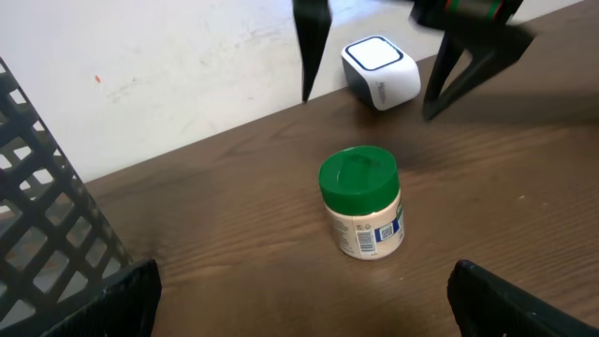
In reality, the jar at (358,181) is 61 mm wide.
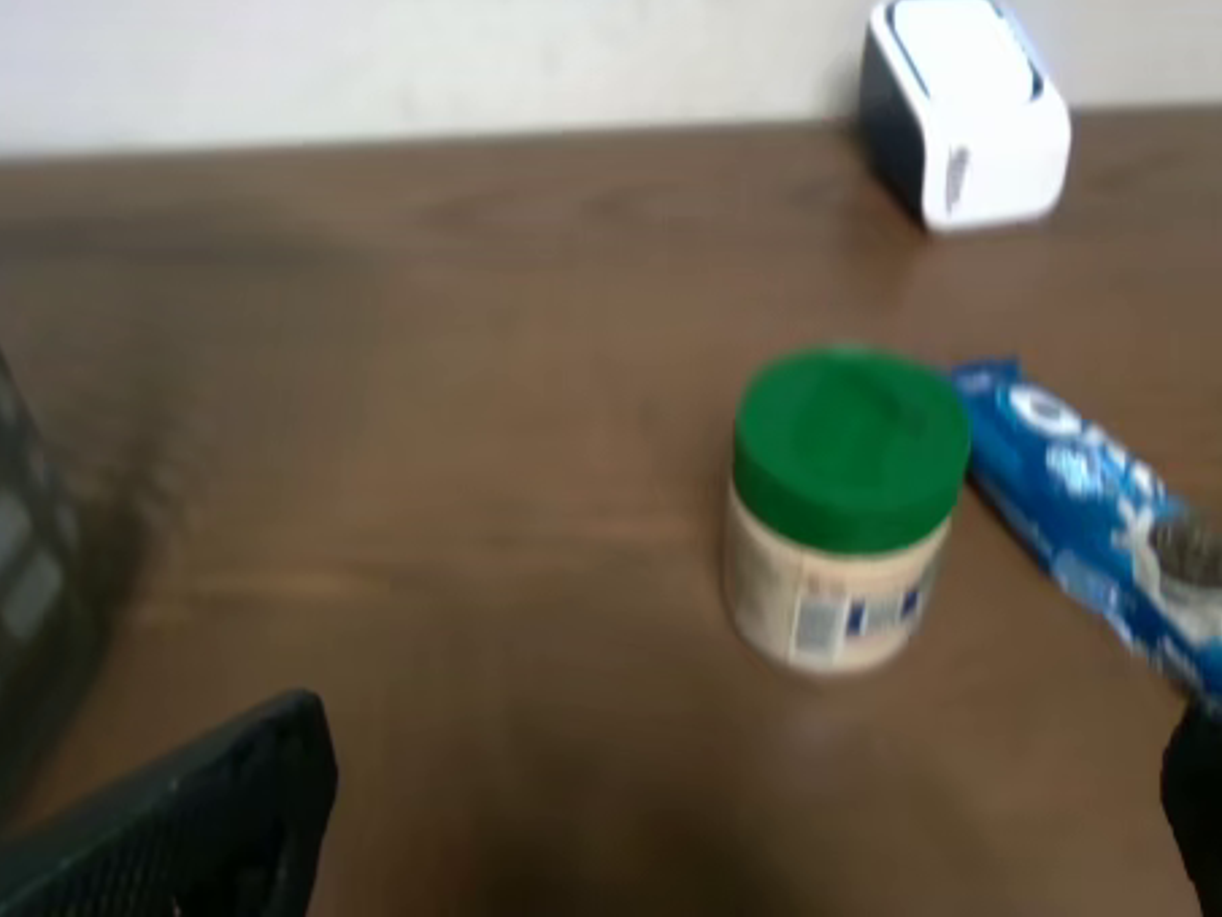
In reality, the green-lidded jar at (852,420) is 60 mm wide.
